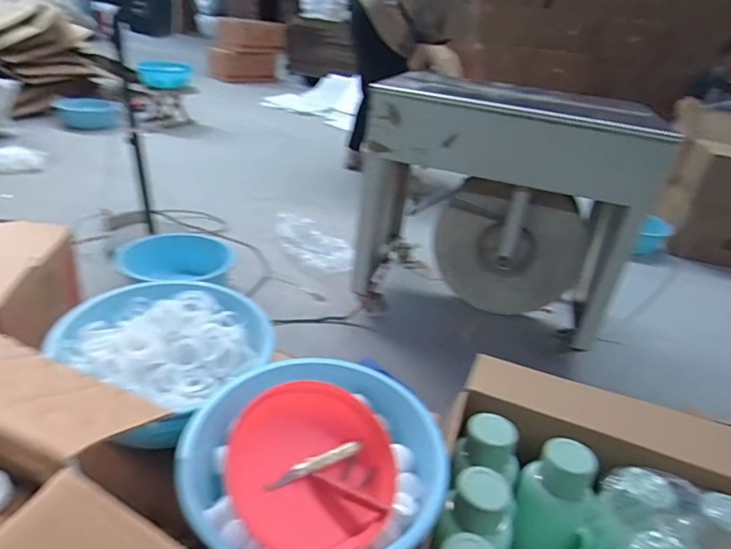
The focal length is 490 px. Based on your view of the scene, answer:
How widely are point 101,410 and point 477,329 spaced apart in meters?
1.254

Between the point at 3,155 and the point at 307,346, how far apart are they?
72.01 inches

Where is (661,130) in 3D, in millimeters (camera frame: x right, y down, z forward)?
(718, -350, 1186)

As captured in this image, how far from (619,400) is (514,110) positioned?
73.1 centimetres

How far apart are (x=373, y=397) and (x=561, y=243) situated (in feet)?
3.249

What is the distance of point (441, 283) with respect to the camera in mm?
1840

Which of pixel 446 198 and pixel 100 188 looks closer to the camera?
pixel 446 198

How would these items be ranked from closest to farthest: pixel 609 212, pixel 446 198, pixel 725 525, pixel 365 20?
pixel 725 525 → pixel 609 212 → pixel 446 198 → pixel 365 20

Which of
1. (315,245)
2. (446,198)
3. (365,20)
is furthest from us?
(365,20)

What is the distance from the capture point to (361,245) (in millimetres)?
1640

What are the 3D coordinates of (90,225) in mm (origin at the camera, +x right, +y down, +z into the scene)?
(-1107, -197, 1967)

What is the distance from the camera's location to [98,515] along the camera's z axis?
46.5 cm

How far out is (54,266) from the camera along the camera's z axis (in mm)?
1187

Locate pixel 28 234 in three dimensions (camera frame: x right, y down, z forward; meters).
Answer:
(-0.804, -0.094, 1.168)

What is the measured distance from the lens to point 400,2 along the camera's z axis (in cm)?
217.2

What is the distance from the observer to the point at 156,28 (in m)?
1.418

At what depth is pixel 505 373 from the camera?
45.05 inches

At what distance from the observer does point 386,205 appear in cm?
165.3

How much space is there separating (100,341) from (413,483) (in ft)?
1.883

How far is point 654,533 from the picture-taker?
71.5 centimetres

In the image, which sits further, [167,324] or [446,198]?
[446,198]

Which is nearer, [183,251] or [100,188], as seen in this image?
[183,251]

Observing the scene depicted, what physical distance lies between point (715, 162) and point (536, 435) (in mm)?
1872
